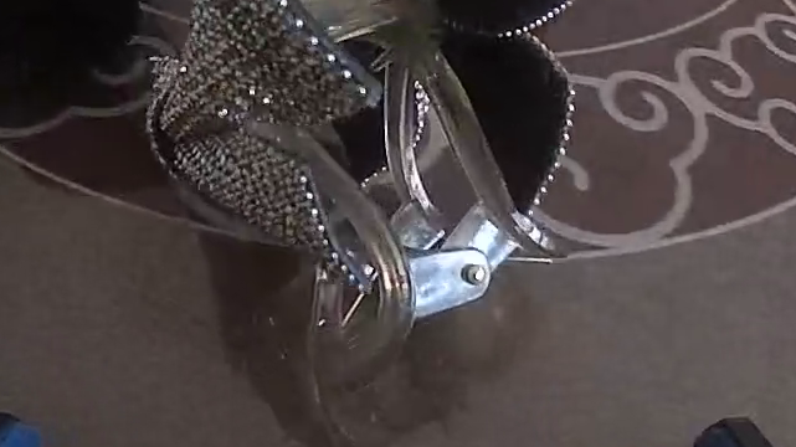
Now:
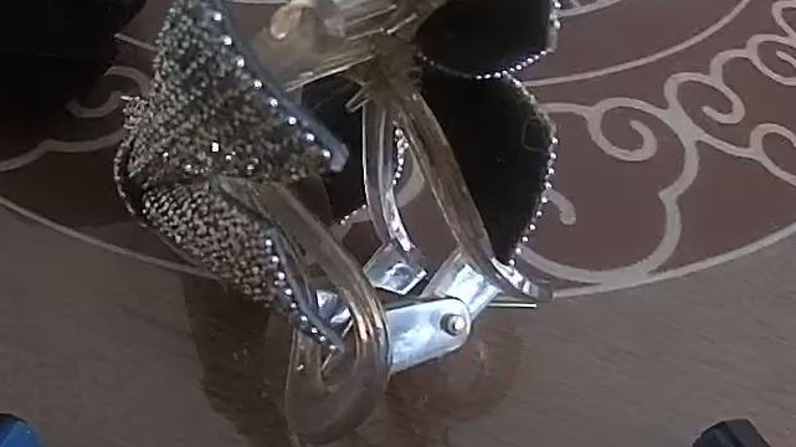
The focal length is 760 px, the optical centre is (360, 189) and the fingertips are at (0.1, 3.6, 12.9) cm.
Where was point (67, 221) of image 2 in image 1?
[91, 183]
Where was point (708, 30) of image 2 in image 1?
[717, 8]
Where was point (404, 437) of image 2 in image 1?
[419, 397]
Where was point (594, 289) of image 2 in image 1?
[606, 252]
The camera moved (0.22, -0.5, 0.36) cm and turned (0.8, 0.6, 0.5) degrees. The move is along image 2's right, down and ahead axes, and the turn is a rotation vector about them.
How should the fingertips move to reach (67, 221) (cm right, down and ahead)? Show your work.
Match in image 1: (91, 183)
Lens distortion: too large to triangulate
Depth: about 14.8 cm
Right of the camera: about -6.0 cm
Down from the camera: about 0.7 cm
From the fingertips = (right, down, depth) - fingertips = (-6.0, 0.7, 14.8) - (0.1, 3.6, 12.9) = (-6.1, -2.9, 1.9) cm
Between the fingers? no
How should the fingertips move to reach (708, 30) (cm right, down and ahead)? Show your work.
Match in image 1: (717, 8)
Lens distortion: too large to triangulate
Depth: about 18.5 cm
Right of the camera: about 9.3 cm
Down from the camera: about -4.3 cm
From the fingertips = (right, down, depth) - fingertips = (9.3, -4.3, 18.5) - (0.1, 3.6, 12.9) = (9.2, -7.9, 5.6) cm
Between the fingers? no
